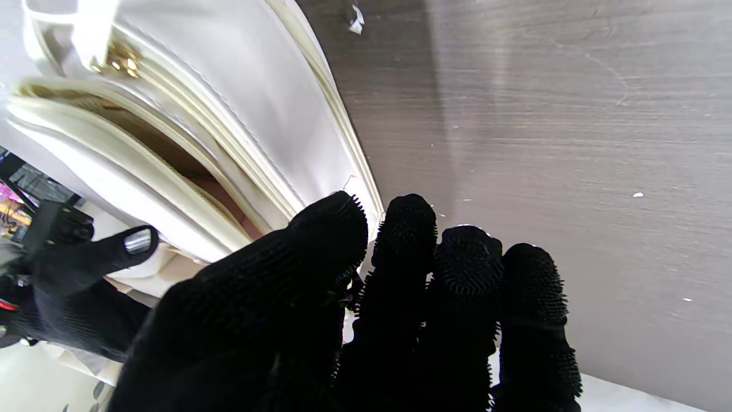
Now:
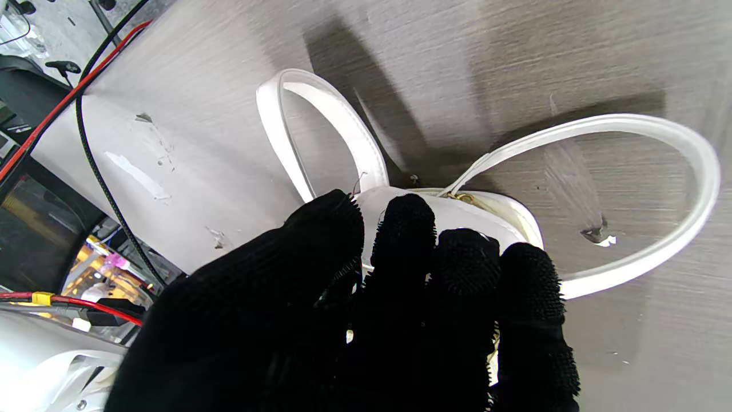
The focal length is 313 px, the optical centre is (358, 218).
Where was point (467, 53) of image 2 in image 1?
out of view
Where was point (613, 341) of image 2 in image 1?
[429, 190]
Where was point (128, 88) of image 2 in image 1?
out of view
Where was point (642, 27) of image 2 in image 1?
out of view
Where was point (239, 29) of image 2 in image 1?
out of view
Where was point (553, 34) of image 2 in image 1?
out of view
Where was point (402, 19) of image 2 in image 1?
out of view
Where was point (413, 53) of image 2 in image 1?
out of view
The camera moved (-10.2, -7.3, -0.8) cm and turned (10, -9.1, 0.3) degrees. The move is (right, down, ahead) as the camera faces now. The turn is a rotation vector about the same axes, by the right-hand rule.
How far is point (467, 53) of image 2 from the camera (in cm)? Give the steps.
Same point in image 1: out of view, so can't triangulate
Estimated depth ≈ 13.0 cm
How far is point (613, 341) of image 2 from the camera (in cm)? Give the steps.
Same point in image 1: (429, 190)
Lens distortion: small
Without the rotation = (429, 190) rotated by (-10, 9.1, -0.3) degrees = (484, 244)
Disparity in x = 484 - 613 = -129 px
Pixels from centre = 484 - 358 = 126 px
Depth = (focal length · move right - pixels from centre · move ahead) / disparity = (313 · (-10.2) - 126 · (-0.8)) / (-129) = (-3192.6 - (-100.8)) / (-129) = -3091.8 / (-129) = 24.0 cm
